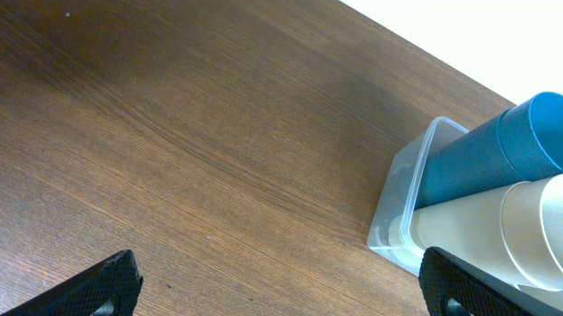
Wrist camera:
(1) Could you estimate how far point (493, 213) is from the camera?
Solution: ~25.2cm
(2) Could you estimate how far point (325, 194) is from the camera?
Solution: ~40.3cm
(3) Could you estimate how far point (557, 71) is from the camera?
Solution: ~51.4cm
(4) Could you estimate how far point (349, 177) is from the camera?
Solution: ~42.3cm
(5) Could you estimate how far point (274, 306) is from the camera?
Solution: ~33.3cm
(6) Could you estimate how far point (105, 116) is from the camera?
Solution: ~36.4cm
